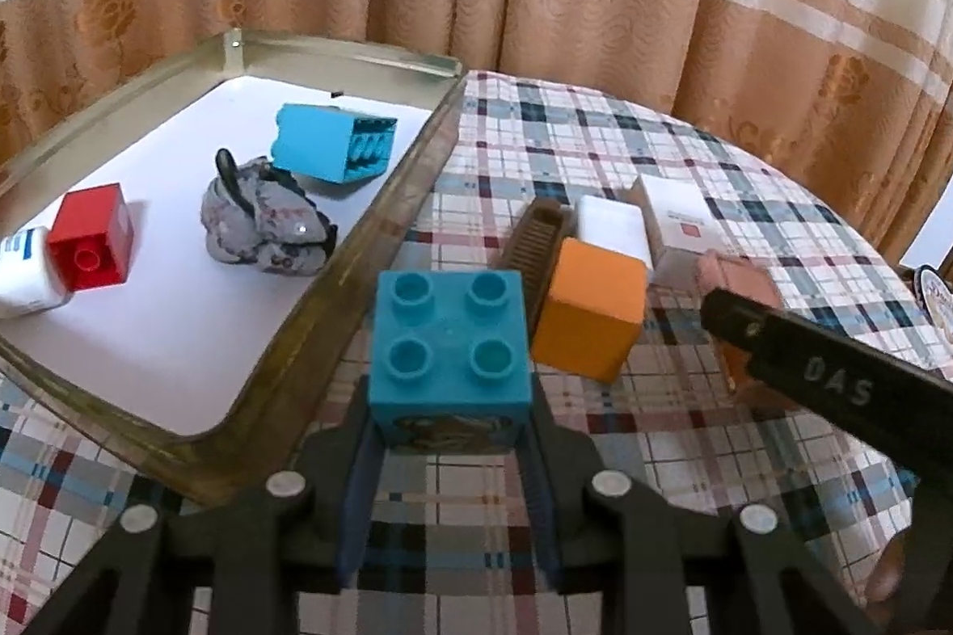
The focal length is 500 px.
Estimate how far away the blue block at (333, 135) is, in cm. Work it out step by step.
True span: about 3.5 cm
Opposite edges: (324, 183), (339, 107)
Span in pixels = sqrt((339 - 324)^2 + (183 - 107)^2) = 77 px
Depth = focal length * true span / span in pixels = 500 * 3.5 / 77 = 22.7 cm
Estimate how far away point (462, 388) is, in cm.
9.1
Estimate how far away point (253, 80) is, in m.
0.345
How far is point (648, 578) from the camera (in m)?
0.054
